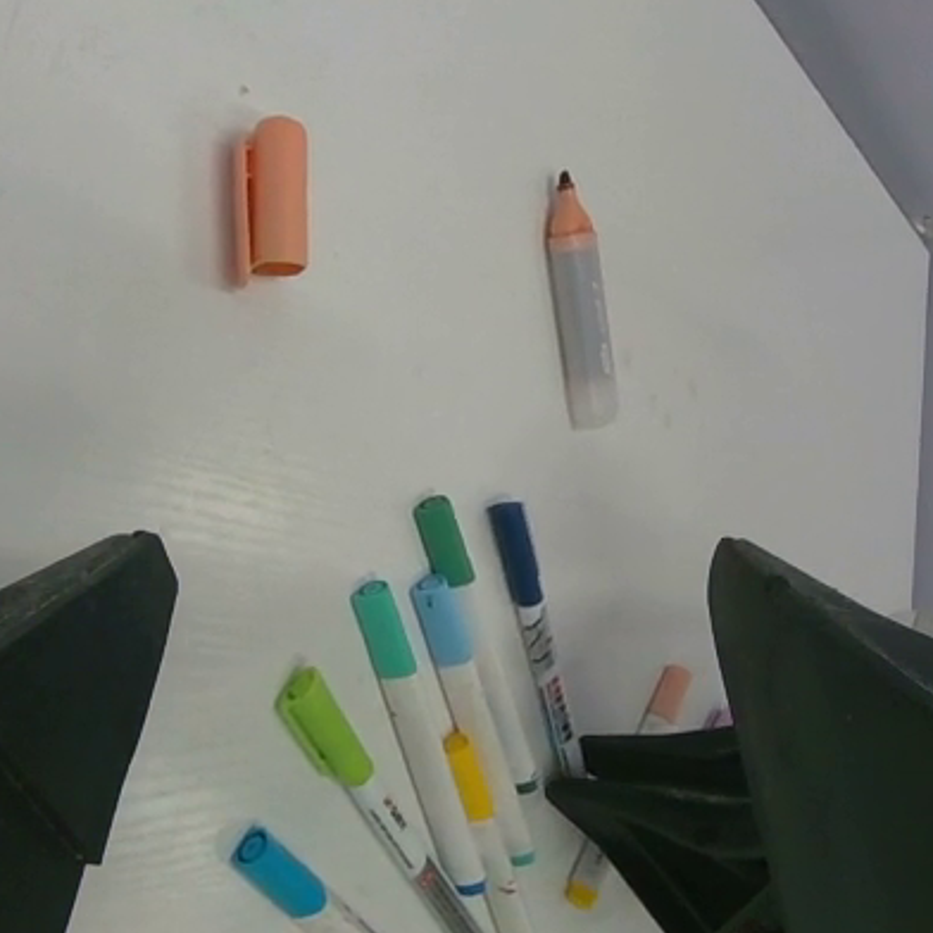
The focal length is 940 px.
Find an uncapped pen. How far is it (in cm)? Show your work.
Pixel: (579, 301)
Edges: (561, 175), (597, 427)
Apparent span = √((597 − 561)² + (427 − 175)²) = 255 px
True span ≈ 10.2 cm
Distance = focal length × true span ÷ apparent span = 940 × 10.2 ÷ 255 = 37.6 cm
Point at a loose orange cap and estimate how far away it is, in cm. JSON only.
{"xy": [274, 198], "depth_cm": 24.3}
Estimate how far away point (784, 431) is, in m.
0.568
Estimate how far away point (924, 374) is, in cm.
83.5
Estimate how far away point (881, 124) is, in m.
0.737
